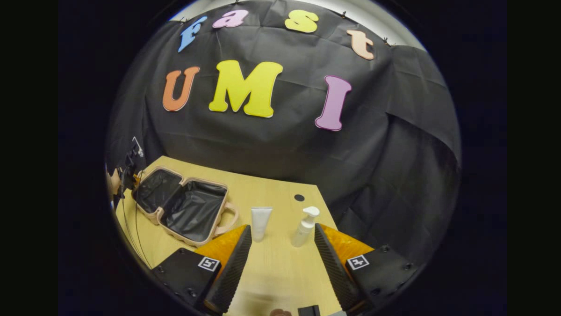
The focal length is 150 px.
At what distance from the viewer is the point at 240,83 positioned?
603 mm

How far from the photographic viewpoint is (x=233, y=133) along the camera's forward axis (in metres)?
0.698

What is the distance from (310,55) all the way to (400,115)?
0.701 meters

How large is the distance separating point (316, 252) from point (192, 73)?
1.123 meters

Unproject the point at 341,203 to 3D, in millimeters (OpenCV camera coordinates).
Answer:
(464, 399, 998)

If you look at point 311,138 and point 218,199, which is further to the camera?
point 311,138

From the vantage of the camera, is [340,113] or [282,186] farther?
[282,186]

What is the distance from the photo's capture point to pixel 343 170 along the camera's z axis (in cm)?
85.8

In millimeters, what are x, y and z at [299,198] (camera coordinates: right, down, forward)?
(98, 233, 711)

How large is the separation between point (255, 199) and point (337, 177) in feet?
1.781

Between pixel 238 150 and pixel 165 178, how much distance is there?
431 millimetres

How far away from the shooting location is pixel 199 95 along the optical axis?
627 mm

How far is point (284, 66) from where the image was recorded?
22.80 inches

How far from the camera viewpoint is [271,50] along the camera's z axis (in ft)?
1.774

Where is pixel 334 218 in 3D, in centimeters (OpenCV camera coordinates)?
(46.2, 58.7, 107.7)

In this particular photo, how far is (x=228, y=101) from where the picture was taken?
2.104 feet

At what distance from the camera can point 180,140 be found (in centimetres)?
73.4

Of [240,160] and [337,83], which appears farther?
[240,160]

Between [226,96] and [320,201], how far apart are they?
0.778 meters

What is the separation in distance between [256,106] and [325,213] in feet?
2.187

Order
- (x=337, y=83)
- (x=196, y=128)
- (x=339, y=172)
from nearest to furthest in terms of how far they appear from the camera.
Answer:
(x=337, y=83) < (x=196, y=128) < (x=339, y=172)

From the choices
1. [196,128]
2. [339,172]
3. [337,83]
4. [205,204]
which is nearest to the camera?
[205,204]

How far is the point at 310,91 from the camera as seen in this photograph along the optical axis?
2.058 feet
